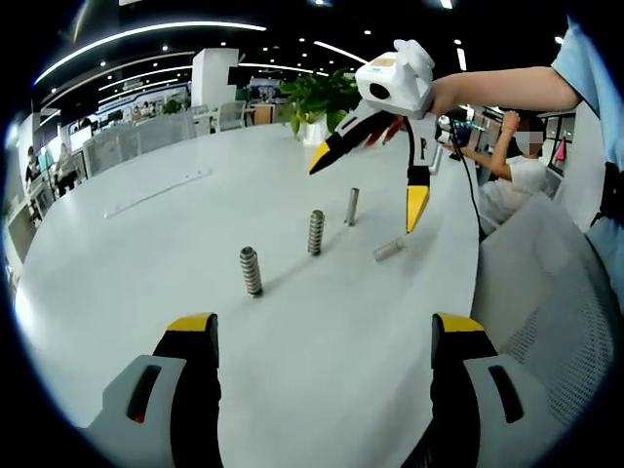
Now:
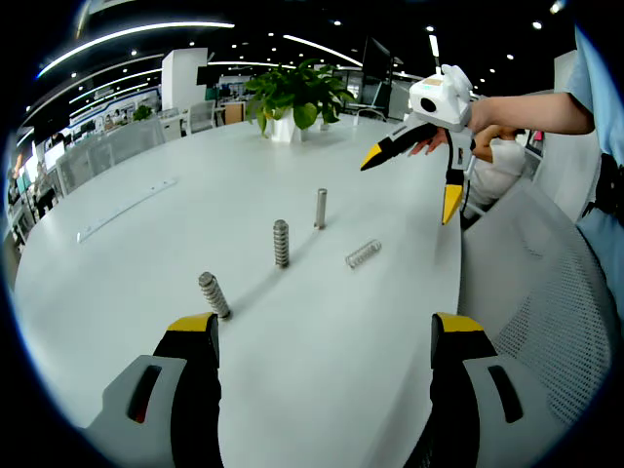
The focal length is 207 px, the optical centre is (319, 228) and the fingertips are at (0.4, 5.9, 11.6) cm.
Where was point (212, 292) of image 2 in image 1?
[251, 265]
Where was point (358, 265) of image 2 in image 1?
[383, 260]
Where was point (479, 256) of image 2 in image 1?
[494, 264]
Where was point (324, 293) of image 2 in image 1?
[351, 282]
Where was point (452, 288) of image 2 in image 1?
[468, 290]
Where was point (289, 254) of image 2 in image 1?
[321, 244]
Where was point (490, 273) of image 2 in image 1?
[504, 279]
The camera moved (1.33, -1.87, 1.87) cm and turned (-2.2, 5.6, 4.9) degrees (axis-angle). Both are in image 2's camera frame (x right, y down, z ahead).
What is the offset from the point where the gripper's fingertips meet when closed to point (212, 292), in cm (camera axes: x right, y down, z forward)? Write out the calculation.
Match in image 1: (251, 265)
Lens distortion: too large to triangulate
Depth by eye ≈ 14.2 cm
Right of the camera ≈ -8.5 cm
Down from the camera ≈ 5.1 cm
From the fingertips = (right, down, depth) - fingertips = (-8.5, 5.1, 14.2) - (0.4, 5.9, 11.6) = (-8.9, -0.8, 2.6) cm
Would the fingertips close on that exact spot? no
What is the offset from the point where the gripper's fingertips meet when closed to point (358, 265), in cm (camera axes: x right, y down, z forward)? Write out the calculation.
Match in image 1: (383, 260)
Lens distortion: small
Without the rotation = (383, 260) rotated by (2.2, -5.6, -4.9) degrees = (363, 247)
Disparity in y = 247 - 265 = -18 px
Pixels from centre = 247 - 228 = 19 px
Depth = (focal length · move down - pixels from centre · move ahead) / disparity = (207 · (-1.87) - 19 · 1.87) / (-18) = (-387.09 - 35.53) / (-18) = -422.62 / (-18) = 23.5 cm
Right of the camera = (x - centre x) · depth / focal length = (358 - 319) · 23.5 / 207 = 4.4 cm
Down from the camera = (y - centre y) · depth / focal length = (265 - 228) · 23.5 / 207 = 4.2 cm
From the fingertips = (right, down, depth) - fingertips = (4.4, 4.2, 23.5) - (0.4, 5.9, 11.6) = (4.0, -1.7, 11.9) cm
Would the fingertips close on that exact spot? no
